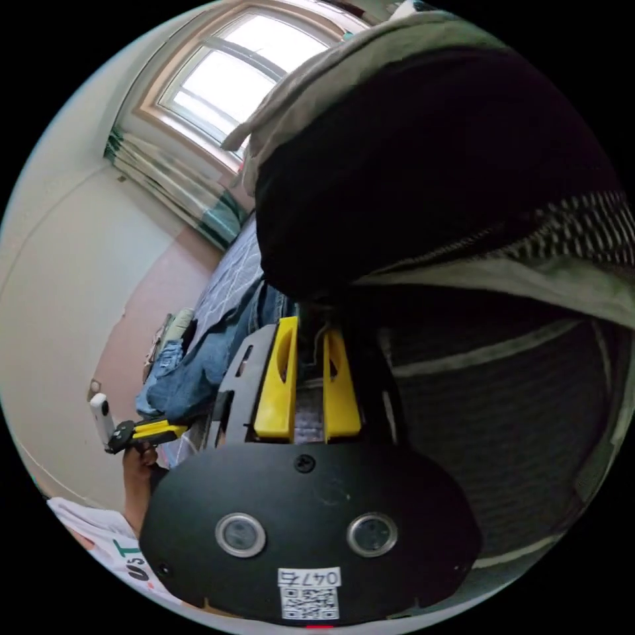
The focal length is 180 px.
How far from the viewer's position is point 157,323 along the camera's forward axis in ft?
4.704

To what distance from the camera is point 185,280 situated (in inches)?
69.61

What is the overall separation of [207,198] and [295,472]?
8.683 feet

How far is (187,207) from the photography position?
1653 mm

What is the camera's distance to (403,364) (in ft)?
0.533

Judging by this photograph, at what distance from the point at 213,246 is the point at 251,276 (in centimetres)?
211.2

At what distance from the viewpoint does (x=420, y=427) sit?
0.126m

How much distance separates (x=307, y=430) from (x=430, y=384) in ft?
0.465

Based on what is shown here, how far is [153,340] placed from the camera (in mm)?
1303

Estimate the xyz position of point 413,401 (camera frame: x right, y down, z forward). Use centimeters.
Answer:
(8.2, 7.0, 14.1)

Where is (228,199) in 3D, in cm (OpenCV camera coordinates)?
(-112.4, -152.1, 184.0)

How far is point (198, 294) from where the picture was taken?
6.101ft

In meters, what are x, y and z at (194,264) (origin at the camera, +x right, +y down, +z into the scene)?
(-1.520, -0.708, 1.902)

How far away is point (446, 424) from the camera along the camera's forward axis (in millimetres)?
114

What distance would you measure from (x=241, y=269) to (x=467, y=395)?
0.908 meters

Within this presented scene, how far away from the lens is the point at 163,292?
1539 mm
